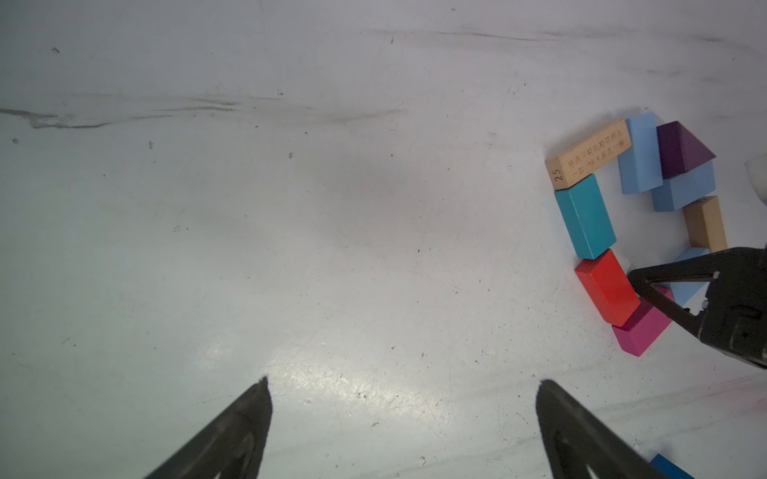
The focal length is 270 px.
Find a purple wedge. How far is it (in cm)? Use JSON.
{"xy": [681, 147], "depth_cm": 22.0}
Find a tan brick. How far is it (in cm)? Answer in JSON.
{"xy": [590, 155], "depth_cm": 21.3}
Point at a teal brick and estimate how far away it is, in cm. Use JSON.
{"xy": [585, 216], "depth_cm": 21.5}
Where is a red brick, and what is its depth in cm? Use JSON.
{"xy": [608, 286], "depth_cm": 22.3}
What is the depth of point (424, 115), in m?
0.19
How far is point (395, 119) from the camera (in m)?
0.18
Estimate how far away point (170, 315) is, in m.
0.15
